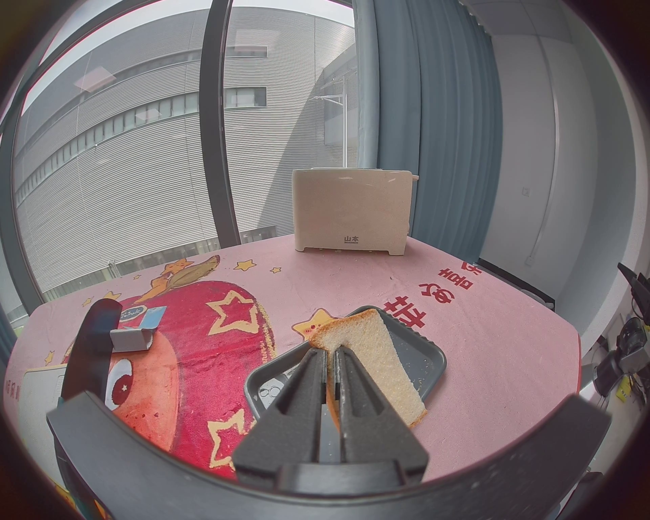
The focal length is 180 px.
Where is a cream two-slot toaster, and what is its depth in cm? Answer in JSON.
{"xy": [344, 208], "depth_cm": 31.0}
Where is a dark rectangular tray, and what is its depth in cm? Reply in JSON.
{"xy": [423, 360], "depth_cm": 14.1}
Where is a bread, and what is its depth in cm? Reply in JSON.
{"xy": [362, 333], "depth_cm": 8.7}
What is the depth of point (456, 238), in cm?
121.1
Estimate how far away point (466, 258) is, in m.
1.39
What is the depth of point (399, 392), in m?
0.08
